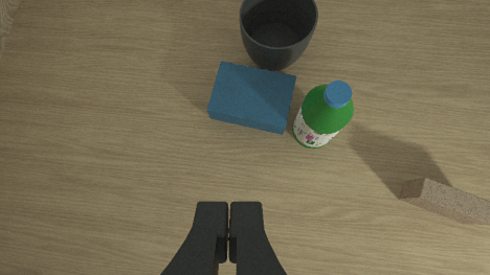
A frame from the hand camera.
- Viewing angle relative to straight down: 14 degrees
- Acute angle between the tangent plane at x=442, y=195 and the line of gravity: 90 degrees
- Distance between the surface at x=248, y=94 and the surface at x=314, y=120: 13.4 centimetres
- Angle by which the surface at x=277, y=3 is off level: 84 degrees
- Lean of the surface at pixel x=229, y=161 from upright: 90 degrees
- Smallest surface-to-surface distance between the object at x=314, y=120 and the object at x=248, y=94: 1.3 centimetres
